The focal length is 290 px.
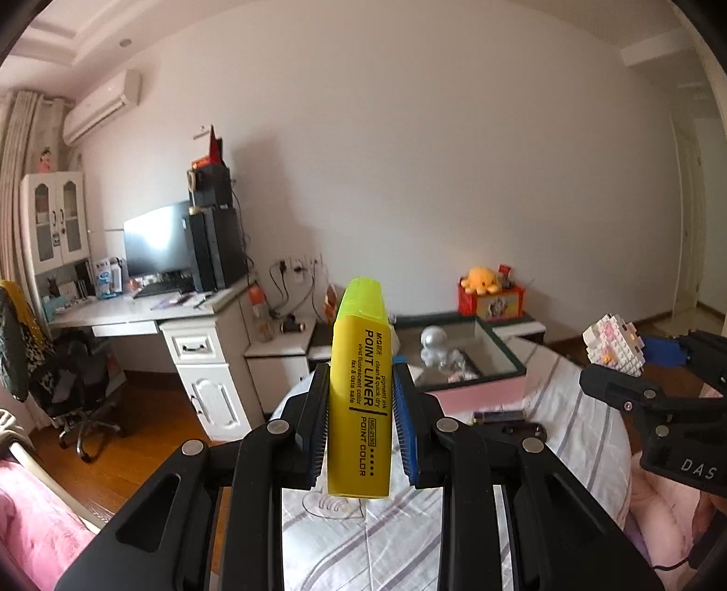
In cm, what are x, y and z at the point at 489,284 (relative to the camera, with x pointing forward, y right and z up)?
(130.8, 61.3, 5.4)

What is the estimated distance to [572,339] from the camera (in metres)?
1.645

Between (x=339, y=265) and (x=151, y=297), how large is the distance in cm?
104.2

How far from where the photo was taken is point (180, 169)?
4.210 ft

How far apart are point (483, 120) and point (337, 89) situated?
2.653ft

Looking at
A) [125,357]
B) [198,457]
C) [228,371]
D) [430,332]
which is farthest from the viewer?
[125,357]

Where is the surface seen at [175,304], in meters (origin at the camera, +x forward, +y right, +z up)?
(1.020, -0.791, -0.037)

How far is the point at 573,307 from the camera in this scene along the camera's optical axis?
1.579 meters

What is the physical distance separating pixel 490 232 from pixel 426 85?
88.3 centimetres

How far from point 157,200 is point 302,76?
1094 mm

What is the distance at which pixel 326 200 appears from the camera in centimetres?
137.3

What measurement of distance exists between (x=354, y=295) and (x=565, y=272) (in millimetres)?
1903

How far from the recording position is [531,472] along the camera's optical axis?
0.056 metres

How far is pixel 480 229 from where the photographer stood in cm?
143.2

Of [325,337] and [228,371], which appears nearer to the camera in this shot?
[228,371]

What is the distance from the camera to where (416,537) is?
19.9cm

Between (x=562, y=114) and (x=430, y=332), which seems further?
(x=562, y=114)

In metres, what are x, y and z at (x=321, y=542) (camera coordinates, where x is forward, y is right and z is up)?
(0.201, -0.040, -0.242)

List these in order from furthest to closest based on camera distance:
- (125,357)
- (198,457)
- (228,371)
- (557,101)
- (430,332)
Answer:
1. (125,357)
2. (557,101)
3. (228,371)
4. (430,332)
5. (198,457)

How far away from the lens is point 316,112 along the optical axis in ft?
4.092

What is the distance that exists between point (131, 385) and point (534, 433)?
95.73 inches

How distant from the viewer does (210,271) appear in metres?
1.125

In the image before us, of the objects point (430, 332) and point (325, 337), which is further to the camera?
point (325, 337)
